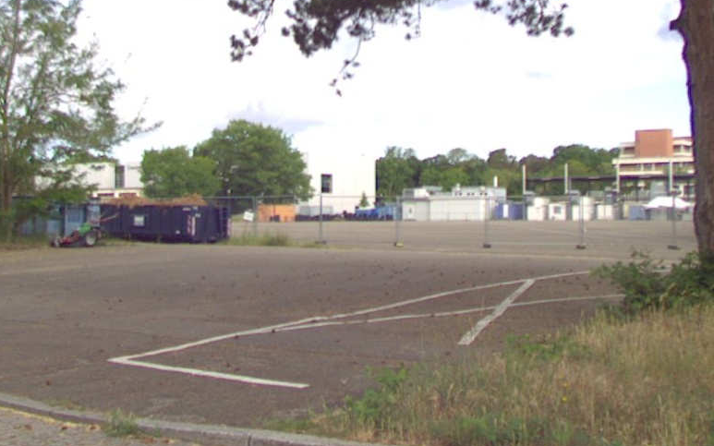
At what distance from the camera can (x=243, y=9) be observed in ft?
45.3

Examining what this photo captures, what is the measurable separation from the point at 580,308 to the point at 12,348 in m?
7.24

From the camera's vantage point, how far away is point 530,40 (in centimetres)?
1764

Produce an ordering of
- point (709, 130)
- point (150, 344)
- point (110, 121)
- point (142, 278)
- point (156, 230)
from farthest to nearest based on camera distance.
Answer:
point (156, 230)
point (110, 121)
point (142, 278)
point (709, 130)
point (150, 344)

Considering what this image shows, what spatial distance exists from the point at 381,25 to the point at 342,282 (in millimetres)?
4980

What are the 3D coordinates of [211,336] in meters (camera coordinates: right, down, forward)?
(-1.68, 1.26, 10.46)

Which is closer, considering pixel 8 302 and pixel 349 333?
pixel 349 333

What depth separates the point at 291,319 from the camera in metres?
12.1

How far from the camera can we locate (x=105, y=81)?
30056 mm

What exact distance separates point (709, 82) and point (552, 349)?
154 inches

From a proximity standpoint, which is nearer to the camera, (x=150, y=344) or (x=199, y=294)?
(x=150, y=344)

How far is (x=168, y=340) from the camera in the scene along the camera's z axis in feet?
34.0

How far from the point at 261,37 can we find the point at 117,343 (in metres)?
5.76

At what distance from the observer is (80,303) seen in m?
14.1

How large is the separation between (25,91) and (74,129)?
14.0 ft

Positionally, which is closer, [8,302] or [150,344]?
[150,344]

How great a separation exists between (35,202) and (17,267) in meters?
7.08

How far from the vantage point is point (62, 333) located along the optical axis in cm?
1090

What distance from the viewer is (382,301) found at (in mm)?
13755

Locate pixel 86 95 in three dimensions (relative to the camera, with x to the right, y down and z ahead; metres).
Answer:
(-8.35, -3.80, 27.51)

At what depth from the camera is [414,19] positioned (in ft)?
48.6

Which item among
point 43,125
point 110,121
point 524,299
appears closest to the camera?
point 524,299

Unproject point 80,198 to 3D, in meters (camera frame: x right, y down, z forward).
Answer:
(-8.69, -0.71, 28.21)
